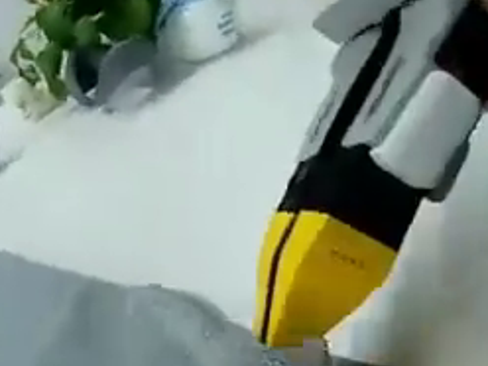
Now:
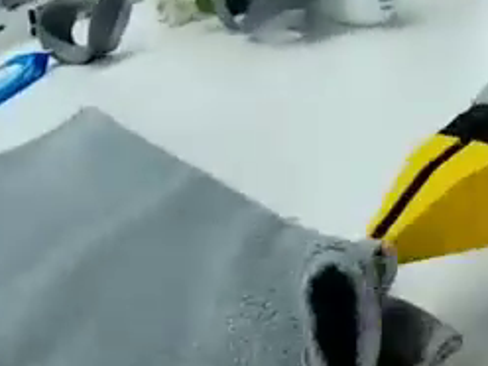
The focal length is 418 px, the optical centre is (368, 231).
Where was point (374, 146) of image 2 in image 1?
[235, 190]
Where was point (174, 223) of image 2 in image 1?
[78, 336]
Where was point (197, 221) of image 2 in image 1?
[96, 327]
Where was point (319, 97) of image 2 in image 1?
[178, 154]
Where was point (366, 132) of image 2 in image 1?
[226, 177]
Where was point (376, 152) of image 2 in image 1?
[237, 196]
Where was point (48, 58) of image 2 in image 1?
out of view
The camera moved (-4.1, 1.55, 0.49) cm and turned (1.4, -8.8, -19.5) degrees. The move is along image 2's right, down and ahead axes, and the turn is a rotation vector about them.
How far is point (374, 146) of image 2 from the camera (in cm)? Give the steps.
Match in image 1: (235, 190)
Lens distortion: too large to triangulate
Depth: about 29.0 cm
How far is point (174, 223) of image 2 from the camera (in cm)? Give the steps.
Match in image 1: (78, 336)
Lens distortion: too large to triangulate
Depth: about 20.7 cm
